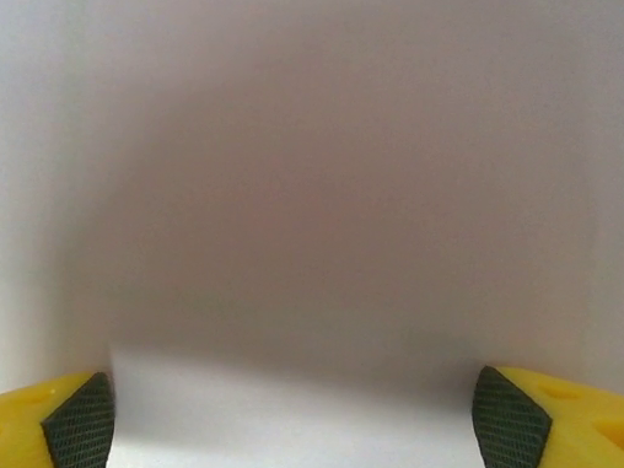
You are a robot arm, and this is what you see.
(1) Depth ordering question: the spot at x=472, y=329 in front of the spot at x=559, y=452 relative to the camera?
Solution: No
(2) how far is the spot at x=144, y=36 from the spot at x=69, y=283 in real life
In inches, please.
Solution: 1.9 in
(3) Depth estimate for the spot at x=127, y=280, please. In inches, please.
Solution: 3.6 in
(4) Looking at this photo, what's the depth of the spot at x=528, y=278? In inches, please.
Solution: 3.7 in
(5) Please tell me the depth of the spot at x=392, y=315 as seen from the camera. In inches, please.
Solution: 3.7 in
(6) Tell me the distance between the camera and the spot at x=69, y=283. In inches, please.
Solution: 3.5 in
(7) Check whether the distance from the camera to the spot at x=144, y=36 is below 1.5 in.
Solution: No
